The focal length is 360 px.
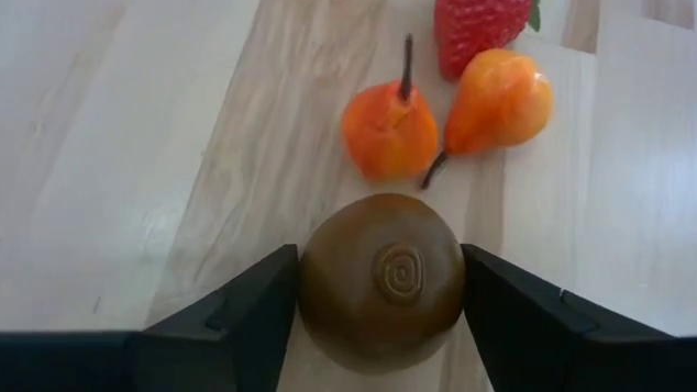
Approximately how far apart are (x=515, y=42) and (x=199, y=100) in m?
0.12

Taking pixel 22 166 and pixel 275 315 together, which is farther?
pixel 22 166

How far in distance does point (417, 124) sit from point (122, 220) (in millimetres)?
94

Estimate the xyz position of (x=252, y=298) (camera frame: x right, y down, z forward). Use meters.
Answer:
(-0.019, 0.020, 0.069)

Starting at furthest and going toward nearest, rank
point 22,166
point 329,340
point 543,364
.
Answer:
point 22,166, point 329,340, point 543,364

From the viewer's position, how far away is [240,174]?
117 mm

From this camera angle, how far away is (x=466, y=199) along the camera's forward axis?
0.12 metres

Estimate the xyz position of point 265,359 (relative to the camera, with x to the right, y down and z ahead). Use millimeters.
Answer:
(-17, 34, 74)

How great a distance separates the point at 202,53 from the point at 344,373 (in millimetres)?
117

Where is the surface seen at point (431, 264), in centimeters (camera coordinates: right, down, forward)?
(2.0, 1.7, 8.6)

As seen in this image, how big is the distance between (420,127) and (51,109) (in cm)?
11.9

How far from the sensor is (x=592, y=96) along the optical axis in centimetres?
13.7

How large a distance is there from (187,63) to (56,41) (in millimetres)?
44

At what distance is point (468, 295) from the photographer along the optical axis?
0.10 meters

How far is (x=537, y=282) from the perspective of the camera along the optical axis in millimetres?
78

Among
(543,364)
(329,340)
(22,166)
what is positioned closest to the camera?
(543,364)

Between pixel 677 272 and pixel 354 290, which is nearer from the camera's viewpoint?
pixel 354 290

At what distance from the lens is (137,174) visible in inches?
4.49

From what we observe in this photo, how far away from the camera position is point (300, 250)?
0.373 feet

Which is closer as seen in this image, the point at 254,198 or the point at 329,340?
the point at 329,340

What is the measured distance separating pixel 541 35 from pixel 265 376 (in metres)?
0.15

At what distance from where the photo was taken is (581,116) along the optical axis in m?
0.14

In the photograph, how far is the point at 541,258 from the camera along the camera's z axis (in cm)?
12.1
